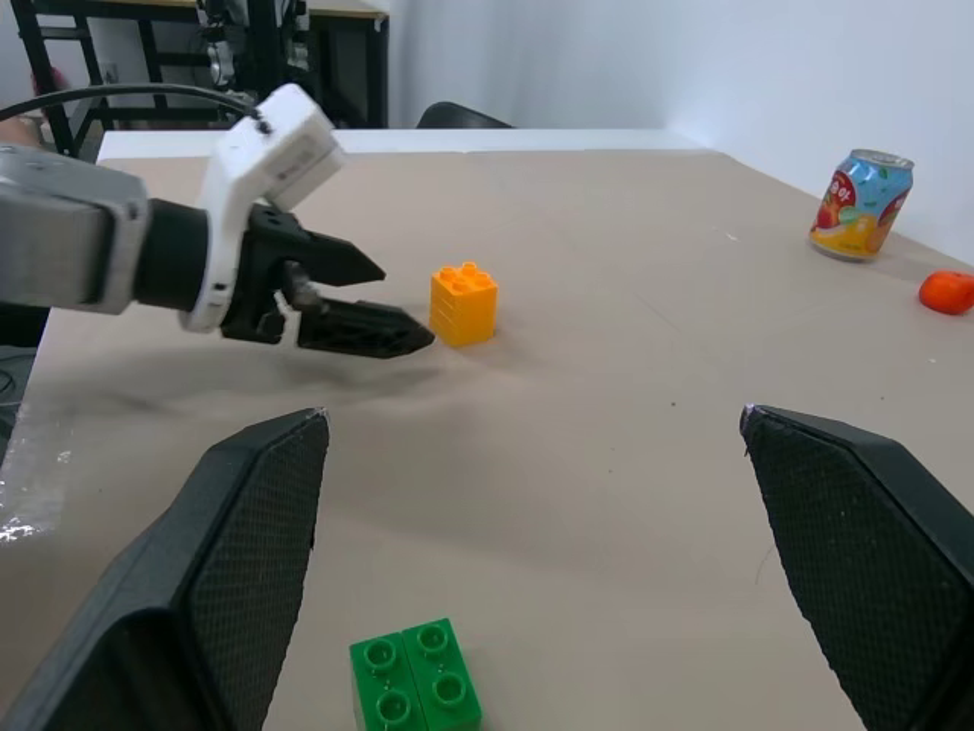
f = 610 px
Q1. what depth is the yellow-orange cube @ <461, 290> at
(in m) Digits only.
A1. 0.345

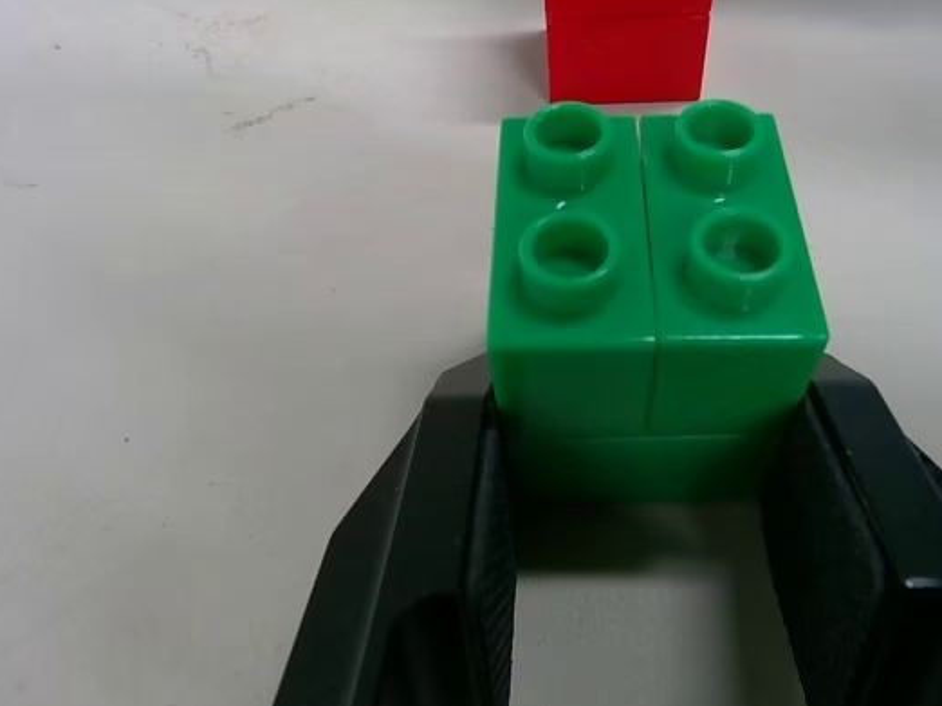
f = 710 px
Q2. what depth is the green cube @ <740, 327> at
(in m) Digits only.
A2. 0.069

